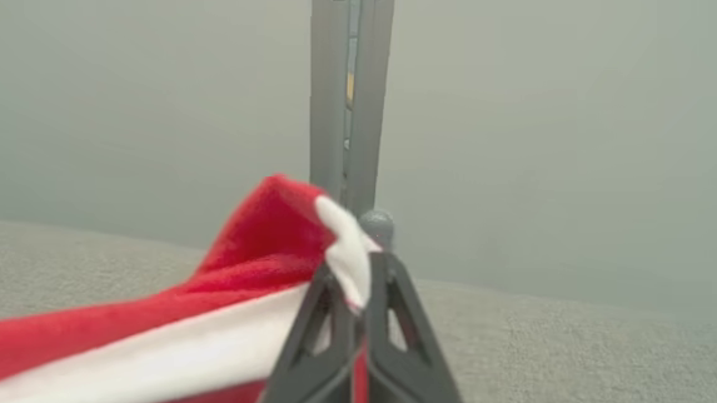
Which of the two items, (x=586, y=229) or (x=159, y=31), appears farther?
(x=586, y=229)

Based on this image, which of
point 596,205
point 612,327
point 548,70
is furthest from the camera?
point 596,205

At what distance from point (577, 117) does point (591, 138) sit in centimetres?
2.7

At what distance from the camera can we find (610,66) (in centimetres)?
58.5

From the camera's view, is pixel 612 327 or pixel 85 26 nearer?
pixel 612 327

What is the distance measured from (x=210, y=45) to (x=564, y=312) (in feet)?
1.39

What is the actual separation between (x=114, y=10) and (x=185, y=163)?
0.559 feet

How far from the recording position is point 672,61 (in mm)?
577

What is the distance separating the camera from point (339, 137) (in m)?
0.65

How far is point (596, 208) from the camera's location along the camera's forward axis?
65.2 centimetres

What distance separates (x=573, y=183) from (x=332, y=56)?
278 mm

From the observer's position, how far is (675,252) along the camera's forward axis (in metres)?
0.67

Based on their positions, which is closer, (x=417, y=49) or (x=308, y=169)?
(x=417, y=49)

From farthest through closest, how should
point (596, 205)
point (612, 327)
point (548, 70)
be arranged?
1. point (596, 205)
2. point (548, 70)
3. point (612, 327)

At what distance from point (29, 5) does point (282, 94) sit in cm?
26.9

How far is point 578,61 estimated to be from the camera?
0.59m

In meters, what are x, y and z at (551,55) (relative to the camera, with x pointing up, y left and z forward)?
(0.136, -0.181, 0.587)

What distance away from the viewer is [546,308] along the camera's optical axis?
37.4 cm

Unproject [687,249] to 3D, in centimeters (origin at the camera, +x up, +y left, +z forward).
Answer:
(-5.2, -35.1, 66.2)

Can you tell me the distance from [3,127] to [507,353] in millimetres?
614

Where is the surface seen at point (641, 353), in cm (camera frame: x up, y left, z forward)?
(-8.3, -15.5, 33.7)

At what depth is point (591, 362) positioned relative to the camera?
32.6 cm

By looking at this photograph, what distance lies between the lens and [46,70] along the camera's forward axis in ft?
2.10
